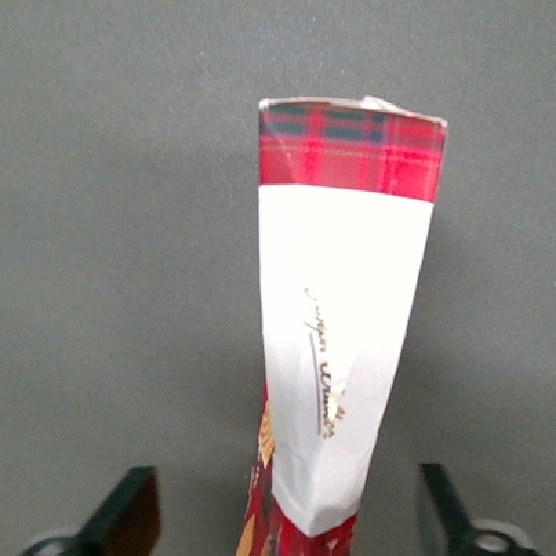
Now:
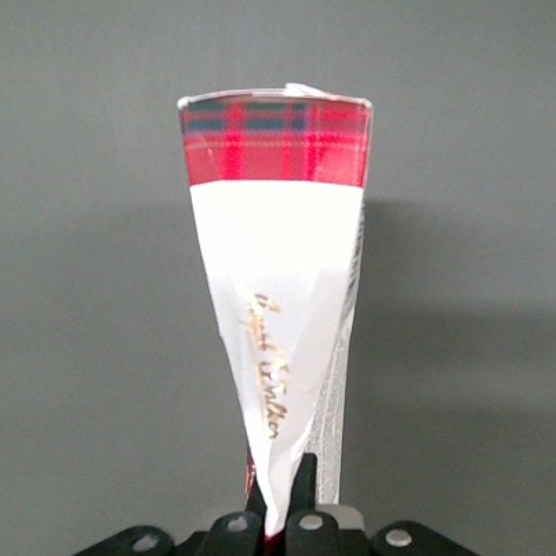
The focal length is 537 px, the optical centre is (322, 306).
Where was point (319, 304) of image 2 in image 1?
moved
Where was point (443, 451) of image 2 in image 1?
[517, 525]
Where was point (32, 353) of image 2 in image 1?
[2, 207]
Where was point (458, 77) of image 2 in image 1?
out of view
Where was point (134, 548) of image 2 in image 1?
on the gripper
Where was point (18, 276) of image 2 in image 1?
[21, 93]
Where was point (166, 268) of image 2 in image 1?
[231, 149]
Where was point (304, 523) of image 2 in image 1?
on the gripper
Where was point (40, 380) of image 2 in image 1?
[1, 247]
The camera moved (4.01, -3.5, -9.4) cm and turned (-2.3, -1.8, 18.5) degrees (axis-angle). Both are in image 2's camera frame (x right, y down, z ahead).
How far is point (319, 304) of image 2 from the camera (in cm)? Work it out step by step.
Same point in image 1: it moved, so can't triangulate
Depth by eye ≈ 12.4 cm
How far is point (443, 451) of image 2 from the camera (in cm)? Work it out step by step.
Same point in image 1: (517, 525)
Lens distortion: small
Corrected for the turn = (517, 525) rotated by (2.3, 1.8, -18.5) degrees = (590, 428)
Disparity in x = 590 - 443 = 147 px
Pixels from centre = 590 - 322 = 268 px
Depth = (focal length · move right - pixels from centre · move ahead) / disparity = (537 · 4.01 - 268 · (-9.4)) / 147 = (2153.37 - (-2519.2)) / 147 = 4672.57 / 147 = 31.8 cm
